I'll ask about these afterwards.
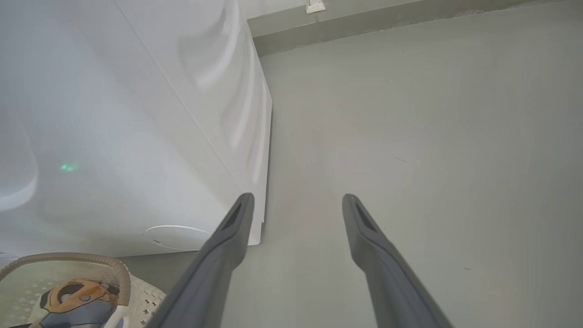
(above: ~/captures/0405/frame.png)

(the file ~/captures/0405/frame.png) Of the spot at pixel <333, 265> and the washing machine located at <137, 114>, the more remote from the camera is the spot at pixel <333, 265>.
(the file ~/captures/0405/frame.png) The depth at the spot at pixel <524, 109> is 45.6 cm.
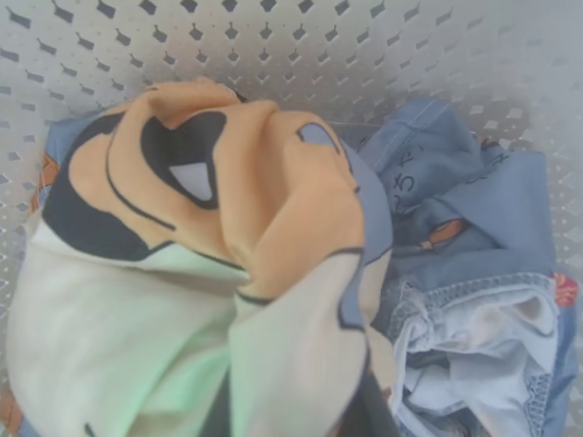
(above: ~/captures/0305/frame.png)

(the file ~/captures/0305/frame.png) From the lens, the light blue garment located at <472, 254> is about 14.8 cm away.
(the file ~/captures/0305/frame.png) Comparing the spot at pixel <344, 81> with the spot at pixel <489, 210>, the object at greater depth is the spot at pixel <344, 81>.
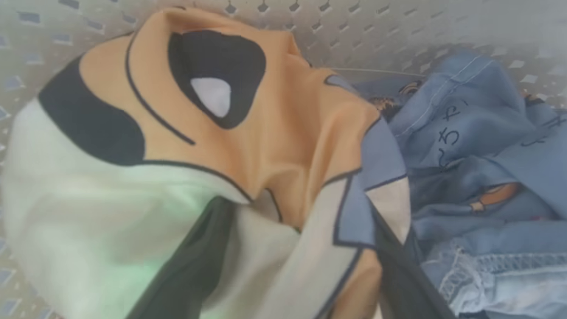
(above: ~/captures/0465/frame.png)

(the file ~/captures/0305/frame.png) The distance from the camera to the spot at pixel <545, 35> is 14.1 cm.
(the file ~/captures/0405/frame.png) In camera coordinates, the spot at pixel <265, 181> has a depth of 49.1 cm.
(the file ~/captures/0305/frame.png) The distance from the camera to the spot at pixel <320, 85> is 19.9 cm.
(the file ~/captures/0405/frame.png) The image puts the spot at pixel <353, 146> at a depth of 51.2 cm.
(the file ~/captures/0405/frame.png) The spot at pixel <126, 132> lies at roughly 17.9 cm from the camera.
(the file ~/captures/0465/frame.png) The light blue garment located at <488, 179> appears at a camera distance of 13.0 cm.
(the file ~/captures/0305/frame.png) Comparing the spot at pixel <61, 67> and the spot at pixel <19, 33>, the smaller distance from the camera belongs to the spot at pixel <19, 33>.
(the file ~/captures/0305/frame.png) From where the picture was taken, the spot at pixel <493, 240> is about 15.1 cm away.
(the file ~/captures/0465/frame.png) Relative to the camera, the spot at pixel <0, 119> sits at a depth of 11.6 cm.
